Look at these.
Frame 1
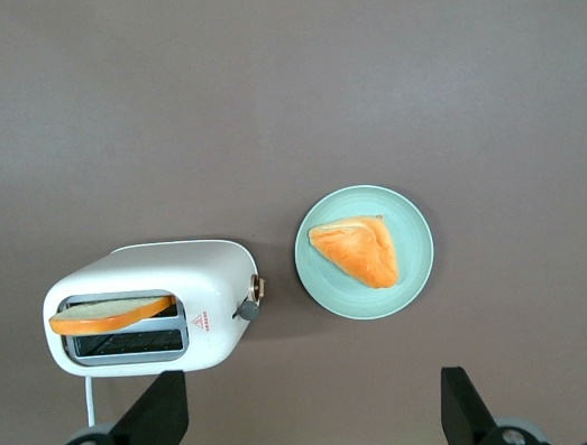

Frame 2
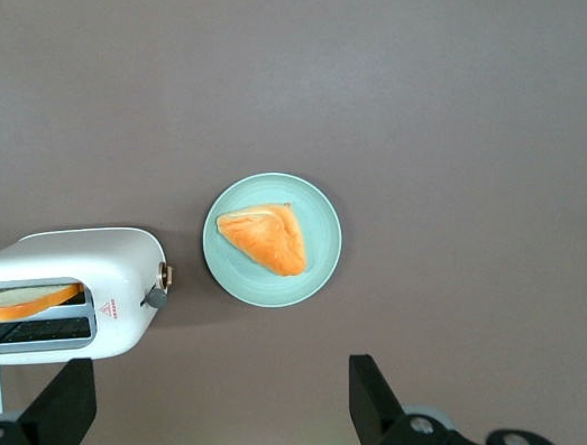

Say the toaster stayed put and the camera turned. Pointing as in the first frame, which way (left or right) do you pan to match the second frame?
Right.

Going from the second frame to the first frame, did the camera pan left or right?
Left.

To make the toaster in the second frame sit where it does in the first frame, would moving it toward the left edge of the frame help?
No.

